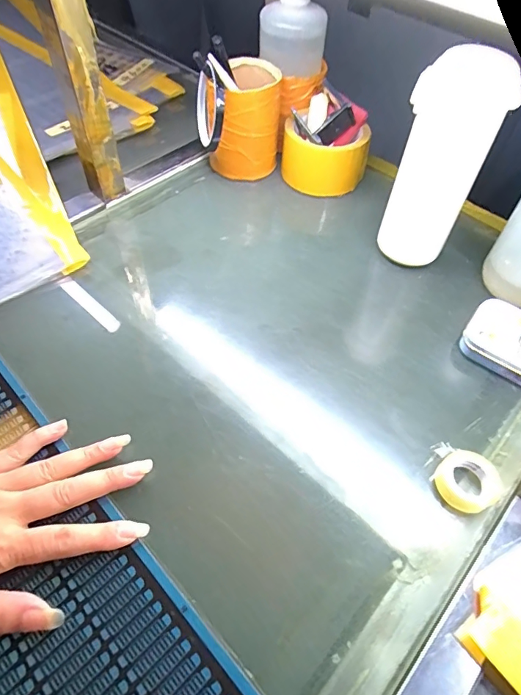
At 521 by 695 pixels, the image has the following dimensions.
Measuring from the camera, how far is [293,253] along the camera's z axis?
0.463 metres

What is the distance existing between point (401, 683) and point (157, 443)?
0.698 feet

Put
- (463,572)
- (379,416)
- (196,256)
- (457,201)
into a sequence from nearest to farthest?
(463,572)
(379,416)
(457,201)
(196,256)

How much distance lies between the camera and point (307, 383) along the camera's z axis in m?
0.373

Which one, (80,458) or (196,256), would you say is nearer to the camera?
(80,458)

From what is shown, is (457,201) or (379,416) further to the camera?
(457,201)

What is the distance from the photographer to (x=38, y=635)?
26.3 cm

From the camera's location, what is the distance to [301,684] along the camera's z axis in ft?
0.853

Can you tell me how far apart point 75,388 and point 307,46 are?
41.6 centimetres

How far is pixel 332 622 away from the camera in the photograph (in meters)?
0.277

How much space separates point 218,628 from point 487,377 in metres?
0.286

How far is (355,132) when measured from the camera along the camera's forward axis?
0.505m

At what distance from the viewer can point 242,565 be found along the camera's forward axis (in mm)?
291

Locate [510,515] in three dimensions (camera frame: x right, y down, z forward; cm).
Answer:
(17.6, 11.8, 31.8)

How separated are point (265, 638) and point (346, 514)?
0.091 meters

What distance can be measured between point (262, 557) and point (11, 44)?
672 millimetres

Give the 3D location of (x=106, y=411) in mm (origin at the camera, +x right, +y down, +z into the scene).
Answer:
(-119, 49, 350)

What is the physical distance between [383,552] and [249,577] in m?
0.090

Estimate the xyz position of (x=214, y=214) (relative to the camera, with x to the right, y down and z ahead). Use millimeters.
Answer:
(-50, -143, 487)

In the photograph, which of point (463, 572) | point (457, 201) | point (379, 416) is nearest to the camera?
point (463, 572)

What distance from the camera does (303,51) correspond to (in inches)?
18.78

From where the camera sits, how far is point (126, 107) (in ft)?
1.788

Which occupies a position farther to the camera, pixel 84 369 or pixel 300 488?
pixel 84 369
